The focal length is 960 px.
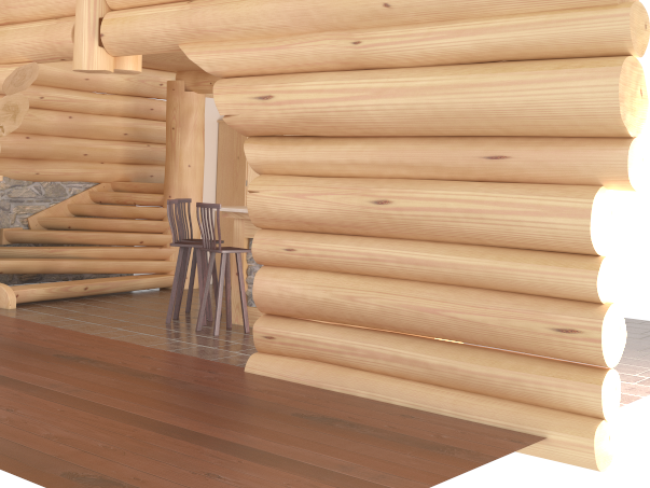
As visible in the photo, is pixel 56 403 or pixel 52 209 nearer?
pixel 56 403

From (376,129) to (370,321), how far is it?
4.74 feet

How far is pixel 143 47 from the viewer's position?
29.0ft

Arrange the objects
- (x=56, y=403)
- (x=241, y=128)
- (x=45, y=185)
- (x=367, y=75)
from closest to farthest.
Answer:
1. (x=56, y=403)
2. (x=367, y=75)
3. (x=241, y=128)
4. (x=45, y=185)

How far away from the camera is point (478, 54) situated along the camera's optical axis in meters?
6.73

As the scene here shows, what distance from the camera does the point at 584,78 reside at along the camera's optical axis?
6.16m

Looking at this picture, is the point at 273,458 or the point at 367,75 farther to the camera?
the point at 367,75

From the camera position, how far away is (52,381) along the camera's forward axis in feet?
23.5

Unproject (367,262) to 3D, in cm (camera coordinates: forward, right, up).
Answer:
(727, 31, -14)

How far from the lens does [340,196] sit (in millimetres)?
7377

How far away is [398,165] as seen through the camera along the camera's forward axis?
7185 millimetres

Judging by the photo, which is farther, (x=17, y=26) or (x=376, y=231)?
(x=17, y=26)

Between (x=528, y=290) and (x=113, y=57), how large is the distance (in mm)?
4943

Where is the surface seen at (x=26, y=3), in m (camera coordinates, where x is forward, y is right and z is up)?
(9.83, -3.17, 2.55)

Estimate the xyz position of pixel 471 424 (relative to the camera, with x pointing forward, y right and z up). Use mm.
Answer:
(6591, 972, -1204)

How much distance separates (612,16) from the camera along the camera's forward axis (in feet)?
20.1

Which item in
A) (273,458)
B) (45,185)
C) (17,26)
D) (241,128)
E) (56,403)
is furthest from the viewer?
(45,185)

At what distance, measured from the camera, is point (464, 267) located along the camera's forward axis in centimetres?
677

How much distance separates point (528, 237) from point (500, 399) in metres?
1.13

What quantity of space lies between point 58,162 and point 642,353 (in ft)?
26.1

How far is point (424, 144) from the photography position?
23.2 feet

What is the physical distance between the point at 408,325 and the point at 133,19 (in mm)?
4002

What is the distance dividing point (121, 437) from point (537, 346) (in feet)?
9.05
